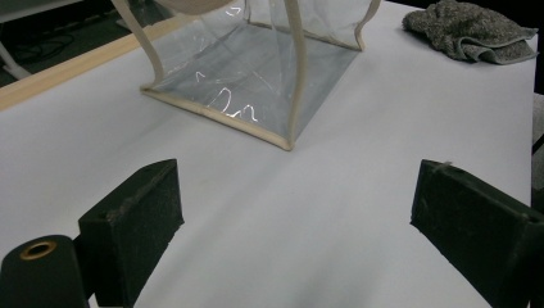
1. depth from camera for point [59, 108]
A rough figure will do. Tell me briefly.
Point [59, 108] sits about 318 millimeters away.
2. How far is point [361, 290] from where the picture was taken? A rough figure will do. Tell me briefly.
It's roughly 194 millimeters from the lens.
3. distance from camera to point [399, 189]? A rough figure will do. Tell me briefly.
Approximately 254 millimeters.
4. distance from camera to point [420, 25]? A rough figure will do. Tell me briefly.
Point [420, 25] sits about 439 millimeters away.
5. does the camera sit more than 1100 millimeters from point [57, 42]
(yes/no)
yes
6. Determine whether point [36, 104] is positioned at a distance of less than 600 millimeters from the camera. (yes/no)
yes
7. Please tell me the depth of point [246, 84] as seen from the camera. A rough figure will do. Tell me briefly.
Approximately 357 millimeters.
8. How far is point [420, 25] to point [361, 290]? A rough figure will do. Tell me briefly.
Approximately 424 millimeters.
